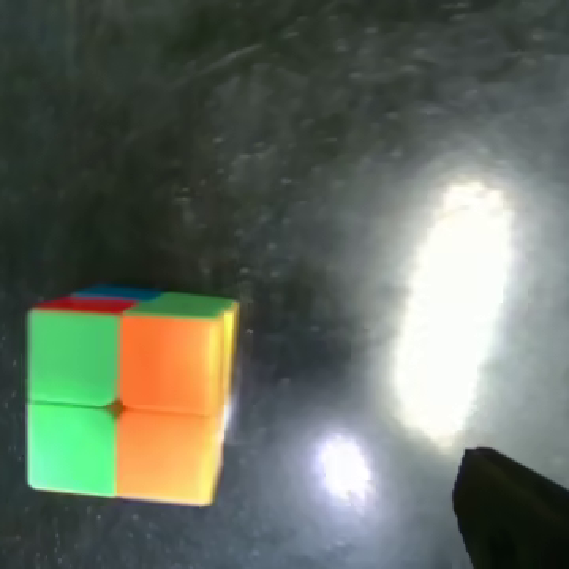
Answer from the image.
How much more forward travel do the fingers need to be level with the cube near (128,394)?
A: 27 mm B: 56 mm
A
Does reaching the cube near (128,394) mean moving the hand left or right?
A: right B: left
B
